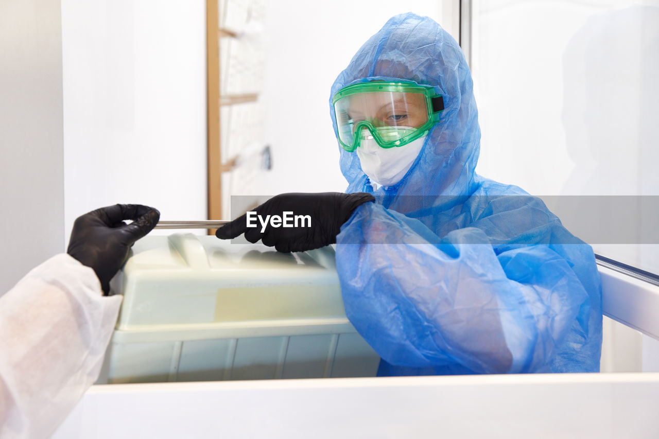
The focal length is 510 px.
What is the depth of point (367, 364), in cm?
71.9
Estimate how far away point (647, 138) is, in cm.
90.3
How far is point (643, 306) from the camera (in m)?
0.685
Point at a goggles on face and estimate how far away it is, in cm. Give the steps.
Position in the image: (385, 112)
Edge pixels: (336, 118), (443, 106)
Size in pixels = √((443 − 336)² + (118 − 106)²) = 108 px
Real size ≈ 18.4 cm
Depth = focal length × real size ÷ size in pixels = 510 × 18.4 ÷ 108 = 86.9 cm
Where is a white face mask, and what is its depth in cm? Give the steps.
Position in the image: (387, 160)
Edge pixels: (360, 164), (418, 155)
Size in pixels = √((418 − 360)² + (164 − 155)²) = 59 px
Real size ≈ 10.2 cm
Depth = focal length × real size ÷ size in pixels = 510 × 10.2 ÷ 59 = 88.2 cm
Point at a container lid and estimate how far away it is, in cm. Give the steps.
Position in the image: (226, 284)
Edge pixels: (119, 281), (339, 286)
Size in pixels = √((339 − 119)² + (286 − 281)²) = 220 px
Real size ≈ 27.2 cm
Depth = focal length × real size ÷ size in pixels = 510 × 27.2 ÷ 220 = 63.1 cm
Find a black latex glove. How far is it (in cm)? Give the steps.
Position in the image: (299, 205)
Edge pixels: (218, 236), (374, 199)
Size in pixels = √((374 − 218)² + (236 − 199)²) = 160 px
Real size ≈ 22.5 cm
Depth = focal length × real size ÷ size in pixels = 510 × 22.5 ÷ 160 = 71.7 cm
